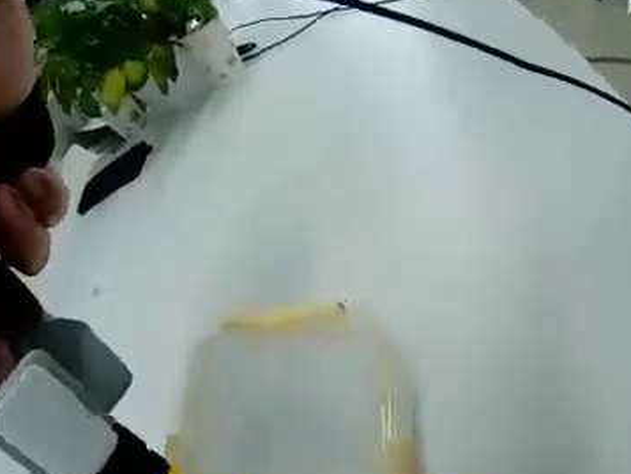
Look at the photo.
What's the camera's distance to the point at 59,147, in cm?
108.8 cm
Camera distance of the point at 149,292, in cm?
34.1 cm
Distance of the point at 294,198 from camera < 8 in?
no
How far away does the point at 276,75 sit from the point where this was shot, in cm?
51.3 cm
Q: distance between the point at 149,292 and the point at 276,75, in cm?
35.2 cm
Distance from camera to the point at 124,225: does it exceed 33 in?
no
